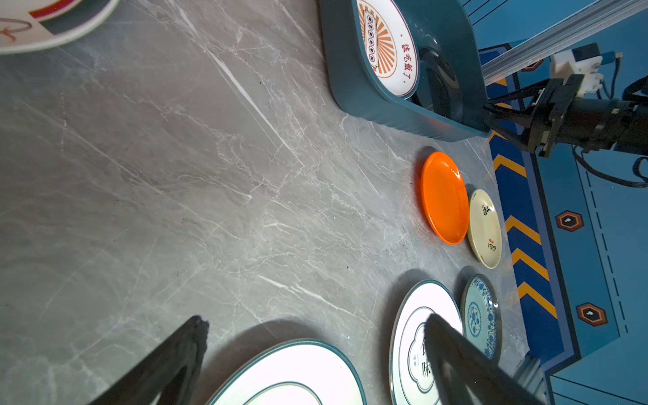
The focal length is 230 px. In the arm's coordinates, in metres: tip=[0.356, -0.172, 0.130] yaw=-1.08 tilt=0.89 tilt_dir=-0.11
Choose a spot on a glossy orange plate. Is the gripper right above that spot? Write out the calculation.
Glossy orange plate: pixel (444, 196)
Where the gripper would land: (231, 293)
Offset right in the picture: about 0.367 m
Offset up in the picture: about 0.127 m
Picture right, in the arm's axes = (cos(yaw), sin(yaw)) = (cos(-1.08), sin(-1.08)) = (0.471, -0.882)
Picture up, in the arm's axes = (-sin(yaw), cos(yaw)) = (0.882, 0.471)
Move = offset right * picture right + offset up * picture up = 0.367 * (0.471, -0.882) + 0.127 * (0.882, 0.471) = (0.285, -0.264) m
New position = tip + move = (0.356, -0.172) + (0.285, -0.264) = (0.641, -0.436) m
Length of the move = sqrt(0.285^2 + (-0.264)^2) = 0.388 m
Lined up (within 0.02 m)? 0.388 >= 0.02, so no
